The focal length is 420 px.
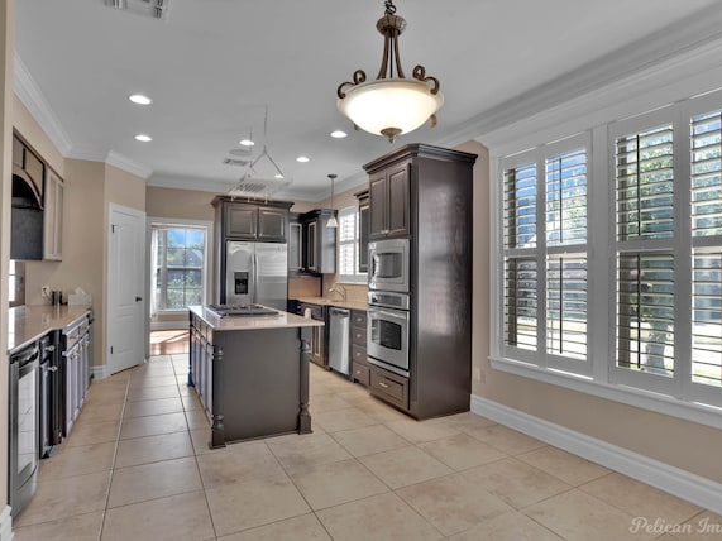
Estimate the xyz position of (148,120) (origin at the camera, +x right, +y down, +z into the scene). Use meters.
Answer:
(-2.04, -1.44, 4.02)

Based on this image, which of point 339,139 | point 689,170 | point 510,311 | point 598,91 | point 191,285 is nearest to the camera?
point 689,170

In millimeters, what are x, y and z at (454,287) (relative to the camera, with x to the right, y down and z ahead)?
(891, 163, 3956)

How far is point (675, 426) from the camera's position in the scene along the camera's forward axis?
2.51 m

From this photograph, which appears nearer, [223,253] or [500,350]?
[500,350]

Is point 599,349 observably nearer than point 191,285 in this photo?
Yes

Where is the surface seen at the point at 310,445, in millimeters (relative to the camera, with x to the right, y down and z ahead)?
(-388, 1344, 3200)

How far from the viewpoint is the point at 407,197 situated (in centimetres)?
385

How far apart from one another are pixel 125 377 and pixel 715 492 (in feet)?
18.5

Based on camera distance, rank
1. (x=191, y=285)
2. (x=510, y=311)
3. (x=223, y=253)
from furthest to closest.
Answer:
1. (x=191, y=285)
2. (x=223, y=253)
3. (x=510, y=311)

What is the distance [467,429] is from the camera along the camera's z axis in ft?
11.7

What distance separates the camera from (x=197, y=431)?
345 centimetres

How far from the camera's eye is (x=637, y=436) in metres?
2.70

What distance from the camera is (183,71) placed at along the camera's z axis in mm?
3020

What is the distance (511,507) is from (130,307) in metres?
5.14

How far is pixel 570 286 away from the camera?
3110 mm

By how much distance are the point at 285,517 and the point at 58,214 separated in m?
4.19

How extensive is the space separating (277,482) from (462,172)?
3060 mm

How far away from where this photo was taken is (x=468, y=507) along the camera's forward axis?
2357 millimetres

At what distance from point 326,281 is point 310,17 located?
17.3 feet

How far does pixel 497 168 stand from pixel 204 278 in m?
5.15

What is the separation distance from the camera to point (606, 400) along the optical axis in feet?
9.46
